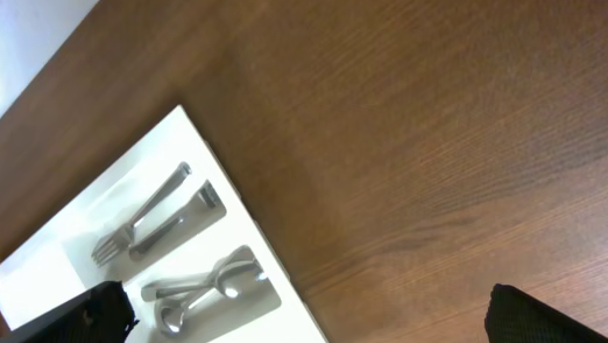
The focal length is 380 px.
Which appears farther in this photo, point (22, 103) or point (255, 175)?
point (22, 103)

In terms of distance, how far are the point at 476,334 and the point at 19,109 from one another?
62.9 centimetres

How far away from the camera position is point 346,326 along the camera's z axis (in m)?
0.40

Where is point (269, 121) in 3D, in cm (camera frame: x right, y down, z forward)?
(-3.5, -5.1, 39.0)

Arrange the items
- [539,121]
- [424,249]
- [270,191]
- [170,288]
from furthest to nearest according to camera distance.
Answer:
1. [170,288]
2. [270,191]
3. [424,249]
4. [539,121]

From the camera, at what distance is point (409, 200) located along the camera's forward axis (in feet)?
1.16

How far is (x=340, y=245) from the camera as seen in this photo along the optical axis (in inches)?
15.13

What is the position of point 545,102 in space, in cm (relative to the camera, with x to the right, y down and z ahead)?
(19.5, -5.6, 30.1)

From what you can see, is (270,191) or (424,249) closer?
(424,249)

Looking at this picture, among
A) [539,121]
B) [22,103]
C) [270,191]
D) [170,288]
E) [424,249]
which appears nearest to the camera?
[539,121]

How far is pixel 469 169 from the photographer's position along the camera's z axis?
1.080ft

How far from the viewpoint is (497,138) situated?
12.49 inches

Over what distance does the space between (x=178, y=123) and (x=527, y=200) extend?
12.79 inches

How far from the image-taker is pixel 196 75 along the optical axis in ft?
1.35

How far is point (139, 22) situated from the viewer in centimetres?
42.7

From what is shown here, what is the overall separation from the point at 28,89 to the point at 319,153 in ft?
1.38

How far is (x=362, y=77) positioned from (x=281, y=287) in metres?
0.21

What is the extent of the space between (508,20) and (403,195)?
170mm

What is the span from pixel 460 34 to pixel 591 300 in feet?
0.81

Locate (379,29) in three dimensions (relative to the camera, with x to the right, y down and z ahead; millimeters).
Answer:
(68, -128, 337)

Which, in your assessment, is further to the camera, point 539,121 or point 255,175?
point 255,175

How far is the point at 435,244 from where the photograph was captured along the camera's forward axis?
35.1 centimetres

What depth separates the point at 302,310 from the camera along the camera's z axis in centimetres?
35.3
